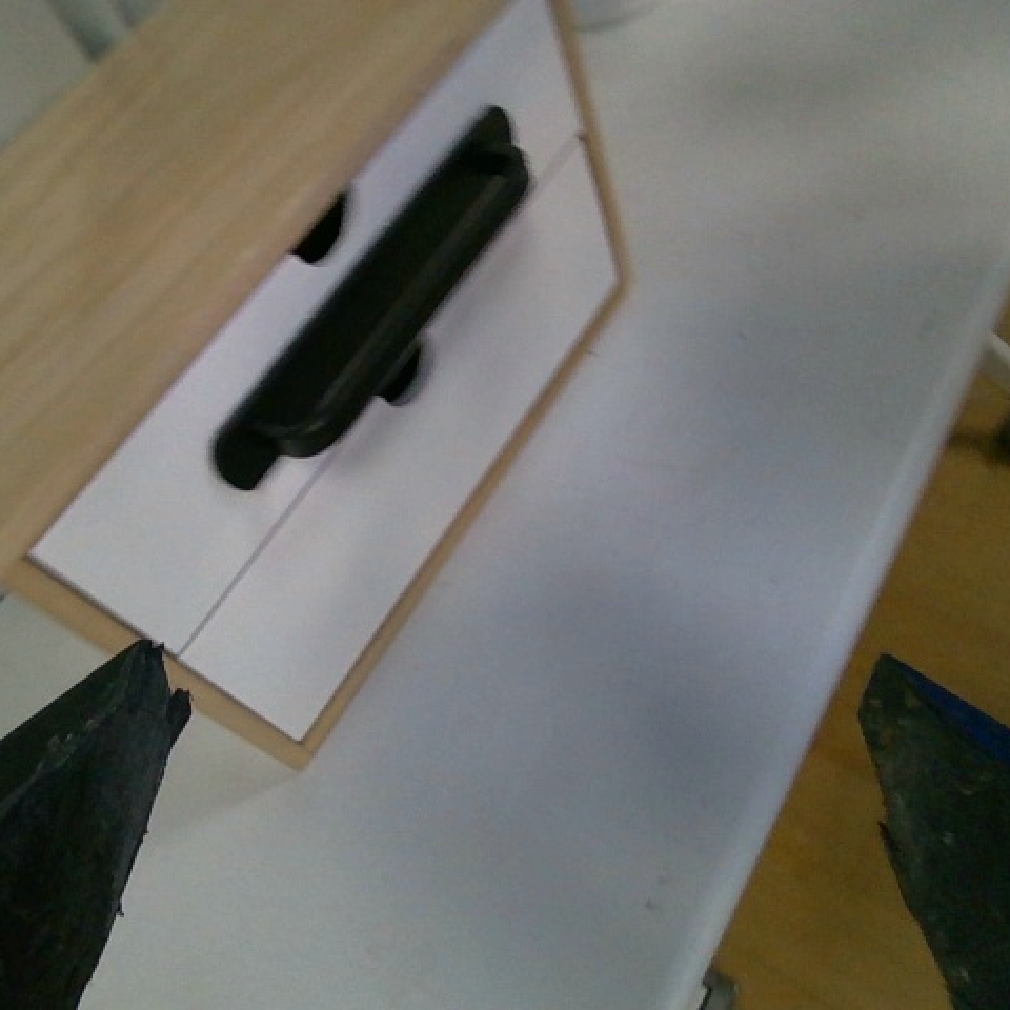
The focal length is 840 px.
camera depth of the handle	12 inches
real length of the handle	7 inches
